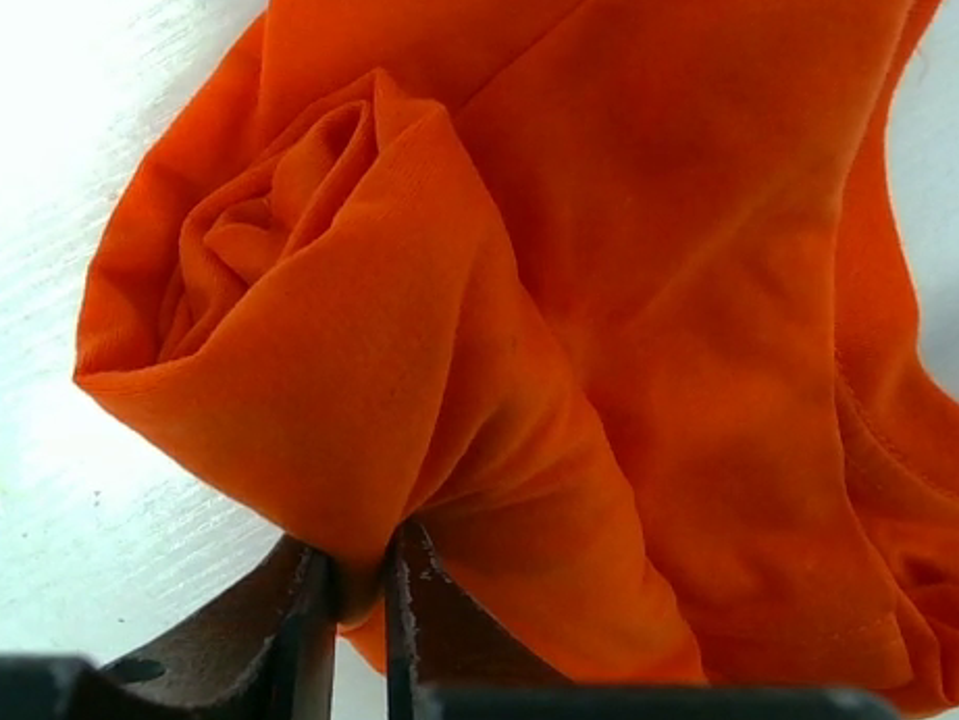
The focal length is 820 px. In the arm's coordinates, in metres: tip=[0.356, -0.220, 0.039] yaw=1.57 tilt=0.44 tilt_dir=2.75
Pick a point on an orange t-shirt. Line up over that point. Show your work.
Orange t-shirt: pixel (610, 277)
Spot straight below the gripper: (366, 524)
Offset right in the image ≈ 0.049 m
Offset up in the image ≈ 0.040 m
Image right, in the arm's axes = (cos(yaw), sin(yaw)) = (cos(1.57), sin(1.57)) = (0.001, 1.000)
Image up, in the arm's axes = (-sin(yaw), cos(yaw)) = (-1.000, 0.001)
Move = offset right · image right + offset up · image up = 0.049 · (0.001, 1.000) + 0.040 · (-1.000, 0.001) = (-0.040, 0.049) m
Target = tip + move = (0.356, -0.220) + (-0.040, 0.049) = (0.316, -0.171) m
Distance to move = √((-0.040)² + 0.049²) = 0.063 m
Lined up before moving (within 0.02 m)? 0.063 ≥ 0.02, so no
